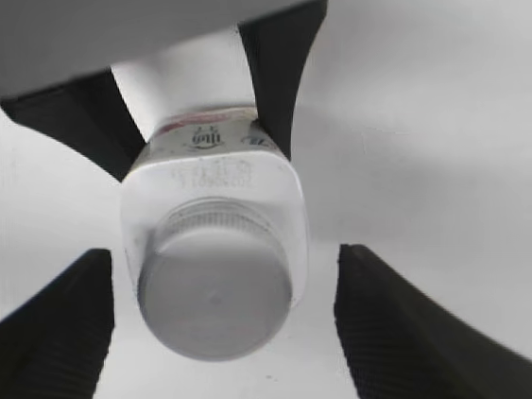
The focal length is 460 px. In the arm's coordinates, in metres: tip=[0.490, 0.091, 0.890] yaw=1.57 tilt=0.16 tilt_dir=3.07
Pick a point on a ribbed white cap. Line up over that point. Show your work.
Ribbed white cap: at (213, 302)
Going straight down, the gripper lands at: (227, 282)
Error right in the picture ≈ -0.004 m
Error up in the picture ≈ -0.002 m
Picture right, in the arm's axes = (cos(yaw), sin(yaw)) = (cos(1.57), sin(1.57)) = (0.001, 1.000)
Picture up, in the arm's axes = (-sin(yaw), cos(yaw)) = (-1.000, 0.001)
Move = error right * picture right + error up * picture up = -0.004 * (0.001, 1.000) + (-0.002) * (-1.000, 0.001) = (0.002, -0.004) m
Goal = tip + move = (0.490, 0.091) + (0.002, -0.004) = (0.492, 0.087) m
Distance to move = sqrt(0.002^2 + (-0.004)^2) = 0.004 m
Lined up already (within 0.02 m)? 0.004 < 0.02, so yes
